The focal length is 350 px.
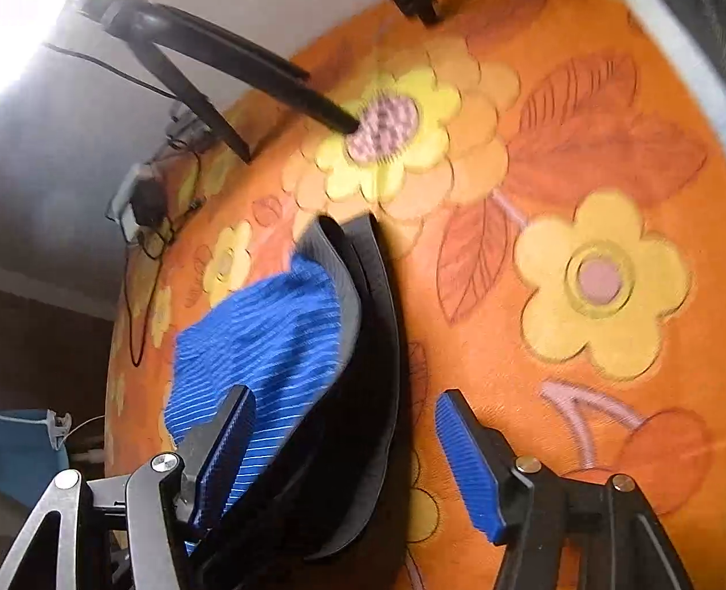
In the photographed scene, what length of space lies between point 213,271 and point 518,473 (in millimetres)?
262

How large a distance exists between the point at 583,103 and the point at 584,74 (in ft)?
0.066

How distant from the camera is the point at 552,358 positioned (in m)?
0.110

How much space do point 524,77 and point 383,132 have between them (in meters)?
0.086

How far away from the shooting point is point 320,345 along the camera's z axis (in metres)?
0.162

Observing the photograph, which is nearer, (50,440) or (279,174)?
(279,174)

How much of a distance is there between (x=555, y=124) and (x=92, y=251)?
1065 millimetres

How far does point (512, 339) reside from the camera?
0.397 ft

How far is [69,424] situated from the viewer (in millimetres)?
672

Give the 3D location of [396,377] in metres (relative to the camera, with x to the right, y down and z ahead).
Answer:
(0.014, 0.033, 0.140)

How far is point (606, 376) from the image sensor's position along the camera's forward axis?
9.6 cm

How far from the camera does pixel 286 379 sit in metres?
0.164

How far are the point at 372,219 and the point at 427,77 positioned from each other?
98 mm

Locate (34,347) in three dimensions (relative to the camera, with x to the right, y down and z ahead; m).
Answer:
(-1.426, 0.214, 1.049)

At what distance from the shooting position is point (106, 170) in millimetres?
457

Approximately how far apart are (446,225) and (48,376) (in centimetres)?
167.0

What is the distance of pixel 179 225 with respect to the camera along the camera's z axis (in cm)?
36.7

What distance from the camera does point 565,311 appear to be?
0.363 feet

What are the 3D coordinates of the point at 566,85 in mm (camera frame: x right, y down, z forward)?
(95, -97, 124)

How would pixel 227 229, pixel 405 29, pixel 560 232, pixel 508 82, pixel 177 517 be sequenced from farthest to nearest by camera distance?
pixel 227 229 → pixel 405 29 → pixel 508 82 → pixel 560 232 → pixel 177 517

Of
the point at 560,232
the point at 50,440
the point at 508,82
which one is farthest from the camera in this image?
the point at 50,440

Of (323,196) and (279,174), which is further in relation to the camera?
(279,174)
